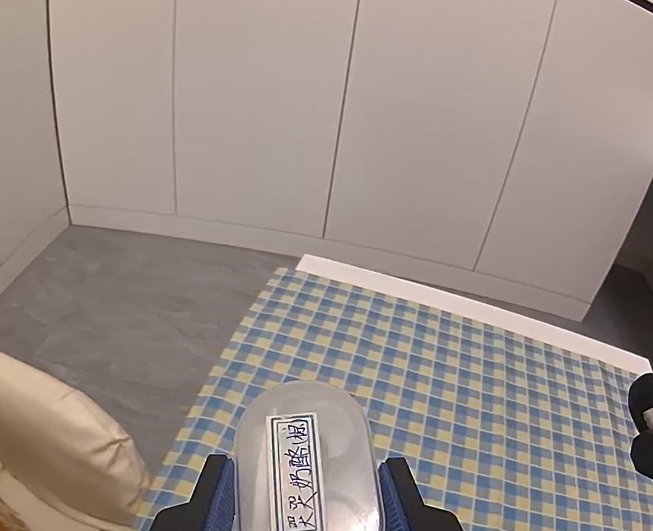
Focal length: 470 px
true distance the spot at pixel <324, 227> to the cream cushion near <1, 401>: 1133 mm
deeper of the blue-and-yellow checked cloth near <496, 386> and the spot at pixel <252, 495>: The blue-and-yellow checked cloth near <496, 386>
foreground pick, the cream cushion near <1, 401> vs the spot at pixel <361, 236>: The cream cushion near <1, 401>
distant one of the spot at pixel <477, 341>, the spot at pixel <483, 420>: The spot at pixel <477, 341>
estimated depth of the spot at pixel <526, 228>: 1282 mm
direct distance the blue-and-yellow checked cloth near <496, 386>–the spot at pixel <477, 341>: 72 mm
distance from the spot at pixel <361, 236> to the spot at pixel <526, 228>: 492 mm
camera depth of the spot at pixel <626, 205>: 1174 mm
